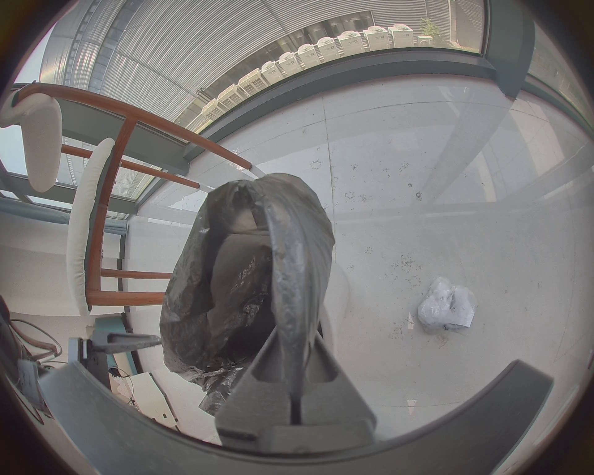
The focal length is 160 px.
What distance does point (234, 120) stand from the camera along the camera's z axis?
0.56 meters

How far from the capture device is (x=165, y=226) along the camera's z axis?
0.87 metres

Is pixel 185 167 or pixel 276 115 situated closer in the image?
pixel 276 115

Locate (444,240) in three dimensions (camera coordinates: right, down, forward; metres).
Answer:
(0.308, 0.005, 0.260)

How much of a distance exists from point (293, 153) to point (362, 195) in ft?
0.81

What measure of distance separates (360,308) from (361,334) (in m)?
0.06

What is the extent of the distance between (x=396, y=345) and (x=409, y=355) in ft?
0.14

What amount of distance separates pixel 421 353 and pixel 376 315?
145 millimetres

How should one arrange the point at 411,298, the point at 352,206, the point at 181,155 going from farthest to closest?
the point at 181,155 → the point at 352,206 → the point at 411,298

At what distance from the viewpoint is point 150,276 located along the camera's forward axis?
488 mm

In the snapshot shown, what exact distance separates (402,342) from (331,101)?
68.9 cm

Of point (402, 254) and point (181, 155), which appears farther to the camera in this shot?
point (181, 155)

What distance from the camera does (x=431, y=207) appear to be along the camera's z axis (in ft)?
0.91

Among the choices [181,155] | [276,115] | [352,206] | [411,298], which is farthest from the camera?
[181,155]

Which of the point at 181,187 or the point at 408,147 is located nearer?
the point at 408,147

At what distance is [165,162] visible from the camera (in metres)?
0.66

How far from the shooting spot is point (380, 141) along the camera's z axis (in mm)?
338

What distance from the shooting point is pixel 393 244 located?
0.31 m

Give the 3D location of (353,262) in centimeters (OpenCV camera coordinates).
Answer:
(13.0, 5.4, 34.8)

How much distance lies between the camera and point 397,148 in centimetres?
31.8

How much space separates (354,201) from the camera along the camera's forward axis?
359 millimetres

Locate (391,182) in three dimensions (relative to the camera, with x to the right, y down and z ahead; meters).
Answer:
(0.218, -0.125, 0.322)

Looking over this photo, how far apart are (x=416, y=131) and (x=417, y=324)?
1.480 feet
